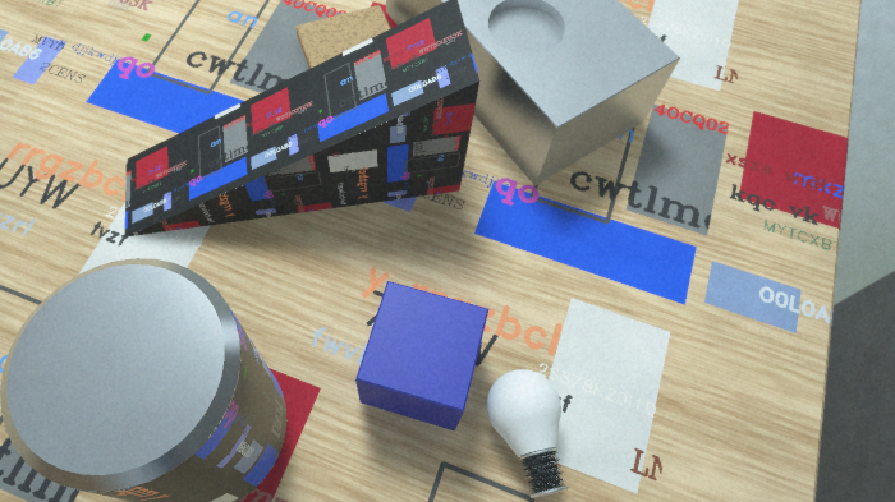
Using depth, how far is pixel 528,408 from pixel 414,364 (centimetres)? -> 5.2
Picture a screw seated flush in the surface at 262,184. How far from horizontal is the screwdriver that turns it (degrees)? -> 1
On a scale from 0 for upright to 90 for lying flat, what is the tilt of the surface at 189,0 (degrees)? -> 90
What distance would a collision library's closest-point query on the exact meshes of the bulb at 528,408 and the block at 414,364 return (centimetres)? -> 1.0
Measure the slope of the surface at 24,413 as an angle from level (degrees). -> 0
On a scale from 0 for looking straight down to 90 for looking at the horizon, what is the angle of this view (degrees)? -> 25
